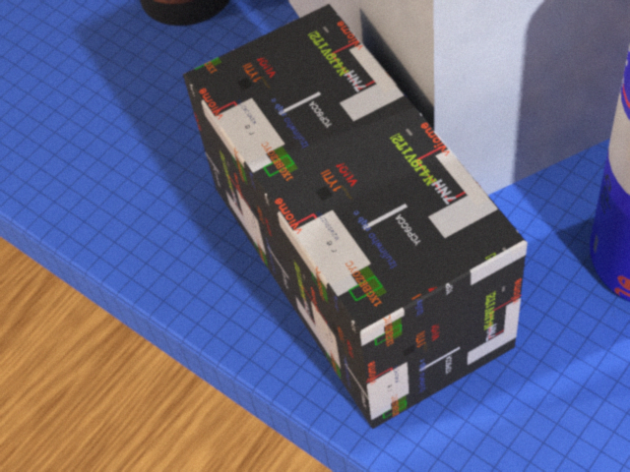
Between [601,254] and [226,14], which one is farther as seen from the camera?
[226,14]

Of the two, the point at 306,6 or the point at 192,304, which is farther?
the point at 306,6

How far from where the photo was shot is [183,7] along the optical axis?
20.71 inches

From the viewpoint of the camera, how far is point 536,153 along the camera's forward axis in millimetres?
461

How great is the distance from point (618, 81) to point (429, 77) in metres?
0.095

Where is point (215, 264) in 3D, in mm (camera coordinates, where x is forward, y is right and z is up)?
(462, -41, -11)

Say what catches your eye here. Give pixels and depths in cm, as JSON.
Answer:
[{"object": "box", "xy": [359, 212], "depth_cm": 37.8}]

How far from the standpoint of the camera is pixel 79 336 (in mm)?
1472

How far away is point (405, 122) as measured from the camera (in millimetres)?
396

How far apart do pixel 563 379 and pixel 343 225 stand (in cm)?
11.0

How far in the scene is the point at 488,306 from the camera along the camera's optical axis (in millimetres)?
388

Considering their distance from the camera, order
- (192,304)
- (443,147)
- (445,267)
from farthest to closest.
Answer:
(192,304), (443,147), (445,267)

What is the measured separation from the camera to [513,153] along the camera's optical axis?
45.2 cm

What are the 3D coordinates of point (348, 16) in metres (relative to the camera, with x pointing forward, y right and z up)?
(0.455, 0.014, 0.088)

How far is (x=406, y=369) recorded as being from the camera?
0.391 metres

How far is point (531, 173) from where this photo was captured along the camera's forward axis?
1.544 feet

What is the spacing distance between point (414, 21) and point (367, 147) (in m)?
0.046

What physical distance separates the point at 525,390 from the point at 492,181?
0.296 feet
